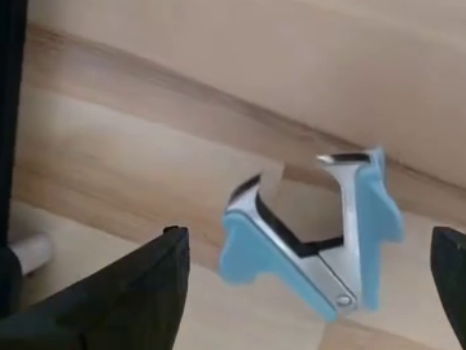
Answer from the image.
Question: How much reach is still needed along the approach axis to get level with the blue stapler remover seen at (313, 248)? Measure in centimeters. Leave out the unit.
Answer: 1.2

